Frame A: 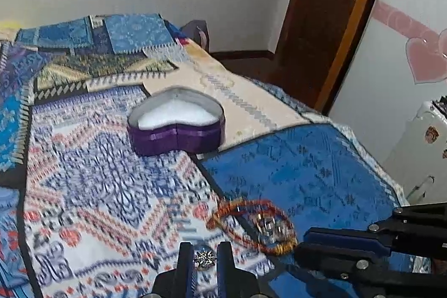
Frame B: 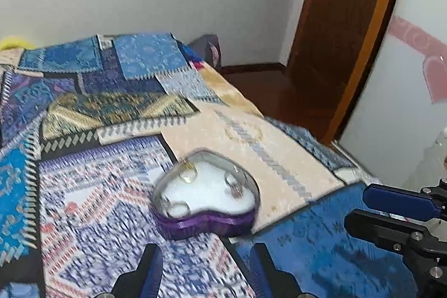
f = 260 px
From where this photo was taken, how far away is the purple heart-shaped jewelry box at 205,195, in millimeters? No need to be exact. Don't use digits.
two hundred fifty-three millimetres
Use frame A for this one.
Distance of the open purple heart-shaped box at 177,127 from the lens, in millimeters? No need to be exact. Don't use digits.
two hundred forty-nine millimetres
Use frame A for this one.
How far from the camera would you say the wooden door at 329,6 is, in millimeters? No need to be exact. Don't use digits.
one thousand four hundred twenty-six millimetres
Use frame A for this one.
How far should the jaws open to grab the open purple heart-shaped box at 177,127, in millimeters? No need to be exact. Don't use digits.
ninety-nine millimetres
